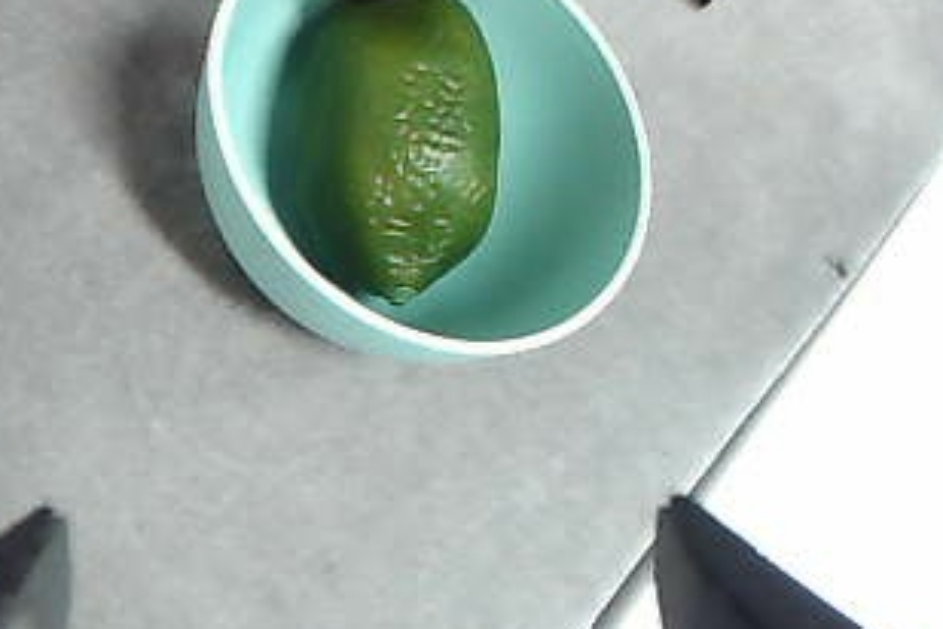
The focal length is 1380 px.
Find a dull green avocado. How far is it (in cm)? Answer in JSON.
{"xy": [395, 145], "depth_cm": 34.5}
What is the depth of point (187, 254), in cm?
35.9
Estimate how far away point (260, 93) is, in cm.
36.7
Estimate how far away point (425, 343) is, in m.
0.311
